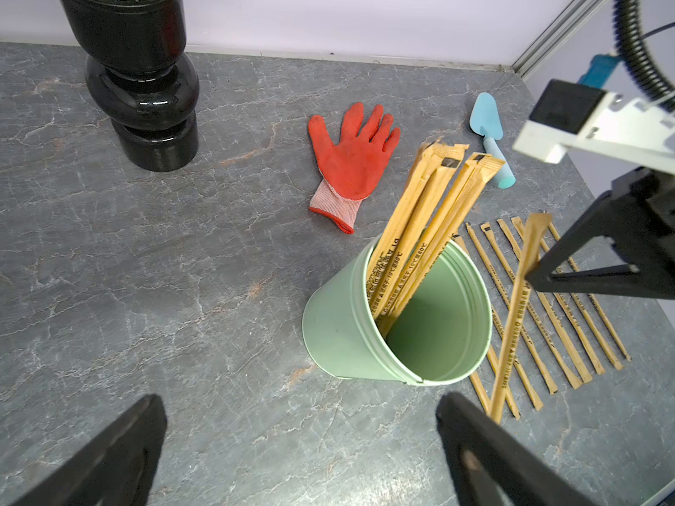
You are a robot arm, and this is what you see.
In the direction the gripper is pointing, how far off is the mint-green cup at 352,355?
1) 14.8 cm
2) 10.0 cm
2) 10.0 cm
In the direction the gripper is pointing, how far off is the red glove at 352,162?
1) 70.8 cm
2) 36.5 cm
2) 36.5 cm
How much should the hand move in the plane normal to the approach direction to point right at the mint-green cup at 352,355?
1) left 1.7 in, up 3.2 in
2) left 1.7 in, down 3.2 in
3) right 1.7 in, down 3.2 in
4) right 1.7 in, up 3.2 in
3) right 1.7 in, down 3.2 in
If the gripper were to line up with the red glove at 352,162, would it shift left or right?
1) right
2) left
1) right
